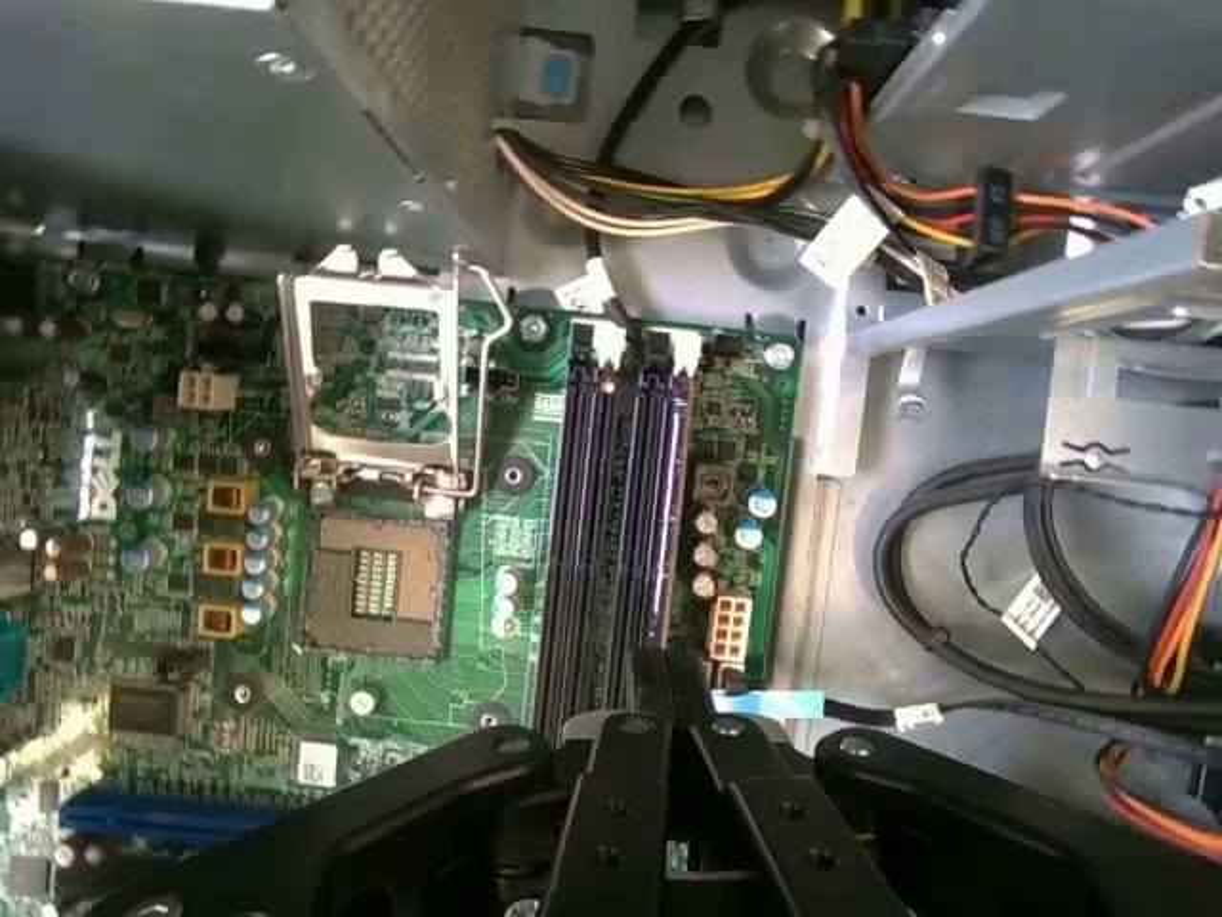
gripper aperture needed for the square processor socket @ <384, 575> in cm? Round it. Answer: Around 4 cm.
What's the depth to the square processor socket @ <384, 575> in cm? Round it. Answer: Around 22 cm.
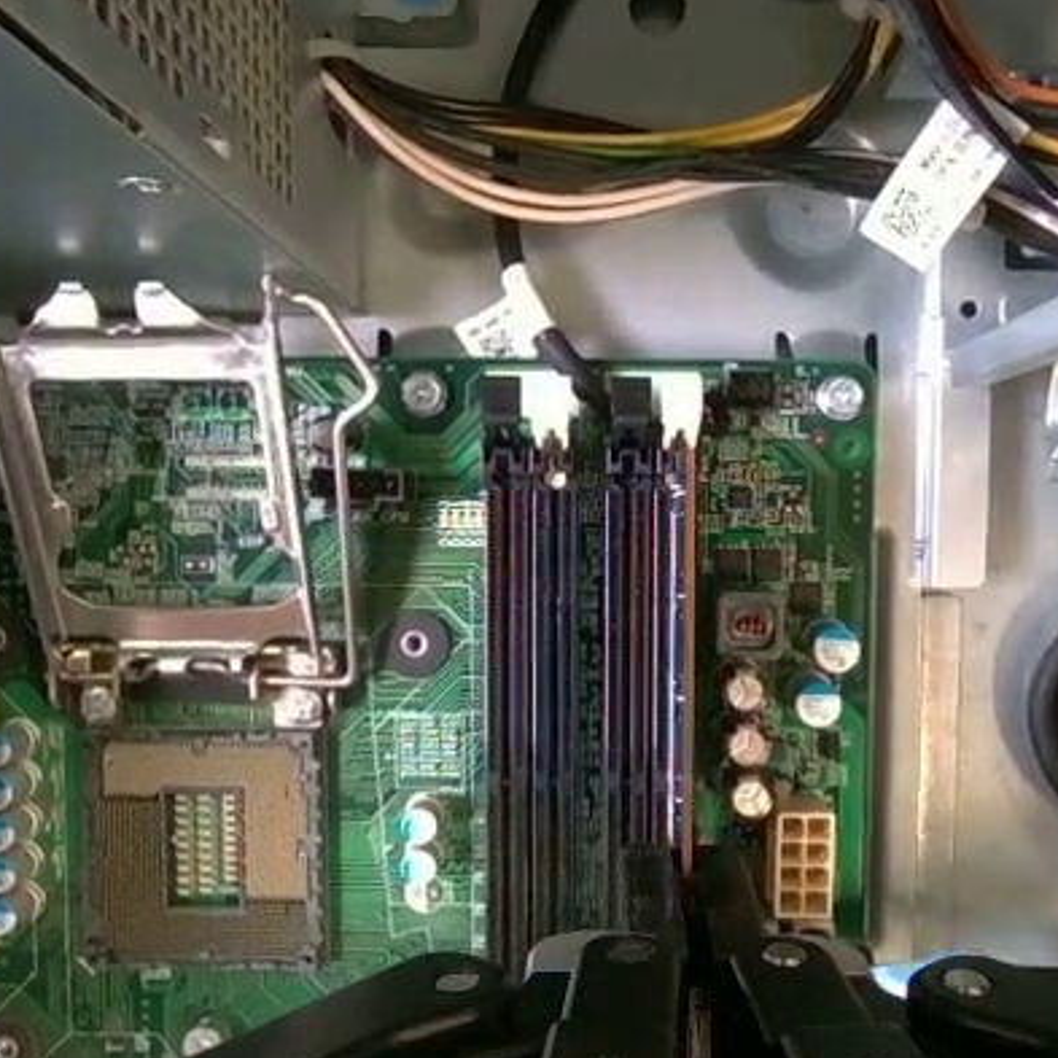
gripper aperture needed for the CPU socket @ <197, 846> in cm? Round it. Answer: Around 4 cm.
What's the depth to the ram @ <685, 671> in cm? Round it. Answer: Around 17 cm.
